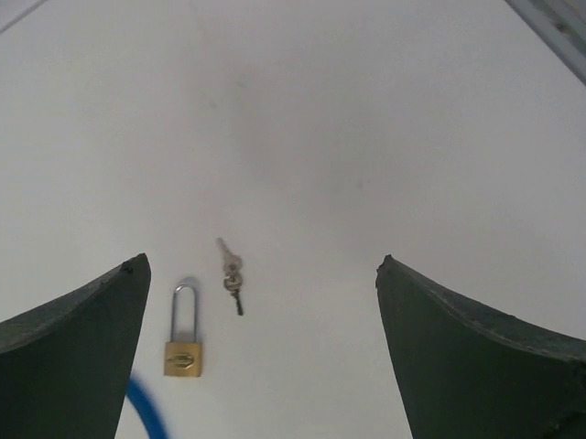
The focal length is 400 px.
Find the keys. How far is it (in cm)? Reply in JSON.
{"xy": [231, 273], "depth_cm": 32.5}
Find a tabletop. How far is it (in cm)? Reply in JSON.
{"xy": [388, 137], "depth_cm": 31.5}
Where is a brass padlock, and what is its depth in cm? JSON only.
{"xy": [184, 334], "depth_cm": 32.3}
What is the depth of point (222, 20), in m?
0.394
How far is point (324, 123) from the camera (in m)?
0.334
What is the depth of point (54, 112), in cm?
43.0
